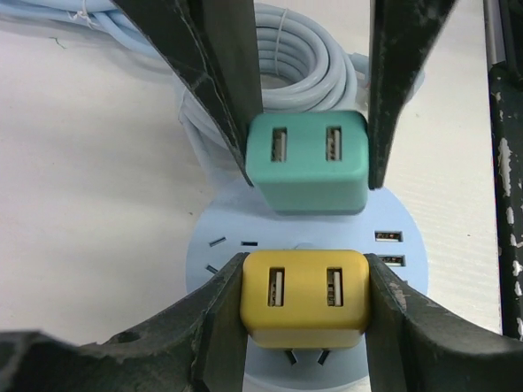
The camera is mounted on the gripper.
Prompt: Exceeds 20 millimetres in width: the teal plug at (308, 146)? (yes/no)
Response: yes

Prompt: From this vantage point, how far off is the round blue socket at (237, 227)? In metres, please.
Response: approximately 0.170 metres

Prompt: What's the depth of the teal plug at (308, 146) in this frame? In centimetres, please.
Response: approximately 12.4 centimetres

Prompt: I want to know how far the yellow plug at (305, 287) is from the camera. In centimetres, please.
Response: approximately 11.6 centimetres

